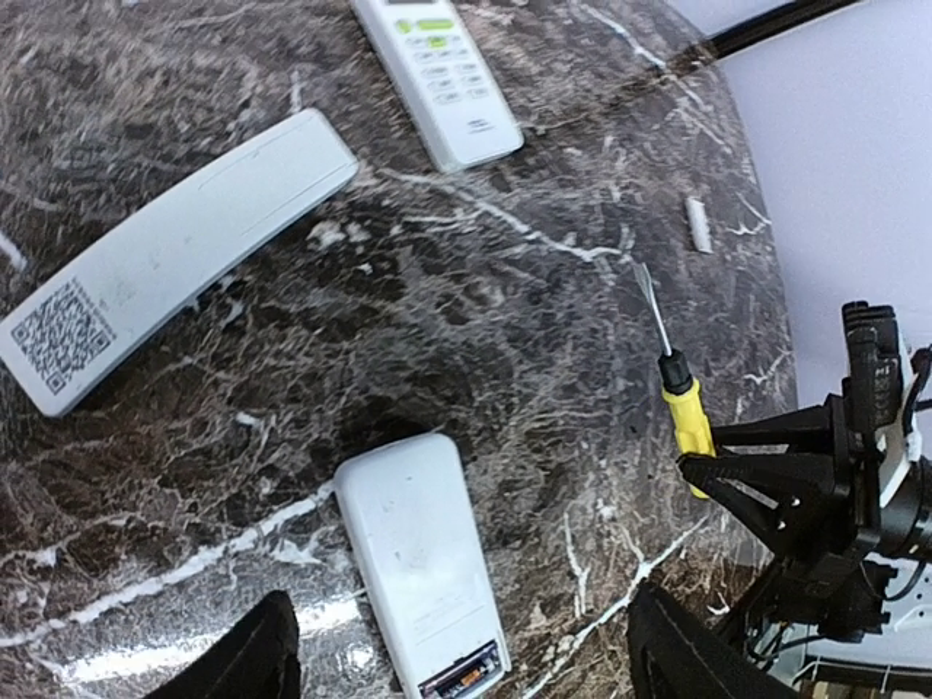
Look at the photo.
How much does the wrist need to advance for the fingertips to be even with the small white remote control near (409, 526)? Answer: Approximately 0.08 m
Would you say the small white remote control is left or right of the gripper? Answer: Left
